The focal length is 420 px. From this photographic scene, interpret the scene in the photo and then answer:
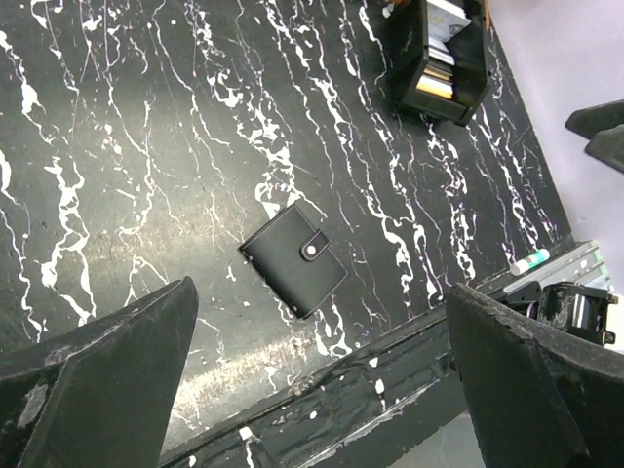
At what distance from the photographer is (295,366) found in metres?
0.450

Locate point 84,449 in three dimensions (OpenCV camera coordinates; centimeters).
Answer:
(-4.4, 4.2, 8.3)

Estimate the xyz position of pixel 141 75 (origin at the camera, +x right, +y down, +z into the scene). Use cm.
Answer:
(-17.4, -16.3, 43.7)

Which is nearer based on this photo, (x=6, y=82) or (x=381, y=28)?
(x=6, y=82)

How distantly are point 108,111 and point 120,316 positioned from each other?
36.9cm

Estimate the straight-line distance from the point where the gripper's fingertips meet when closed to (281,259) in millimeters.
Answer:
302

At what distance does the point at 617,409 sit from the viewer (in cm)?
6.0

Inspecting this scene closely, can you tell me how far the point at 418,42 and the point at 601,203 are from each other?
439 mm

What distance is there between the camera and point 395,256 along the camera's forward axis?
0.538 metres

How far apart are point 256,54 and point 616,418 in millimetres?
517

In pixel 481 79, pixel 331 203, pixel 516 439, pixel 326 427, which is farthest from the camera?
pixel 481 79

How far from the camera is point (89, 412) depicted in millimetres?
85

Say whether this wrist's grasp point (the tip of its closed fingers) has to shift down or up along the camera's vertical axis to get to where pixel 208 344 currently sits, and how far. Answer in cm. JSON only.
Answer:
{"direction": "down", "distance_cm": 9.0}

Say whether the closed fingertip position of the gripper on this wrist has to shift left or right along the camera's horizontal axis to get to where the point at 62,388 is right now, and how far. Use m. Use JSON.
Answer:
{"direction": "left", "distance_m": 0.047}

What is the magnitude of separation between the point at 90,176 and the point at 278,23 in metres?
0.295

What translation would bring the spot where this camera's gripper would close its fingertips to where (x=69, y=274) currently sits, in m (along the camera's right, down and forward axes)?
(-0.215, 0.017, 0.225)

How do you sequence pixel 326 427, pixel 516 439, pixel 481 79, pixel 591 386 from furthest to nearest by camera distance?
1. pixel 481 79
2. pixel 326 427
3. pixel 516 439
4. pixel 591 386

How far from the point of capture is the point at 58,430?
7.5cm

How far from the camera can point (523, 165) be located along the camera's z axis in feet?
2.275

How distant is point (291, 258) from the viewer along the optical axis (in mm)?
453

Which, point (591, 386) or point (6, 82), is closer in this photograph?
point (591, 386)

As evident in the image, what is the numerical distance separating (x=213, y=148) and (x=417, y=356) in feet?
1.151

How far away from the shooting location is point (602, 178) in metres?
0.689

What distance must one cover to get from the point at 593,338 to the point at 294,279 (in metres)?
0.340

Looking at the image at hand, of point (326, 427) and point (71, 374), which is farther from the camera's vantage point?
point (326, 427)

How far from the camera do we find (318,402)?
0.456 m

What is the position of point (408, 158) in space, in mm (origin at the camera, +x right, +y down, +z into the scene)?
(133, -104, 580)
